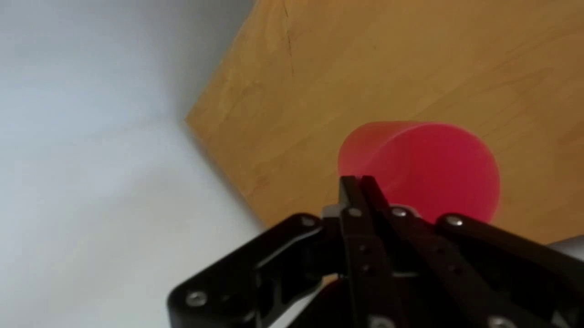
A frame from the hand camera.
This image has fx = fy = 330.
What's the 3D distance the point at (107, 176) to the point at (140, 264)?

0.174m

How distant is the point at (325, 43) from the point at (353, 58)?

0.044m

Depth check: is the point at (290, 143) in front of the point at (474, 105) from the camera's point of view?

no

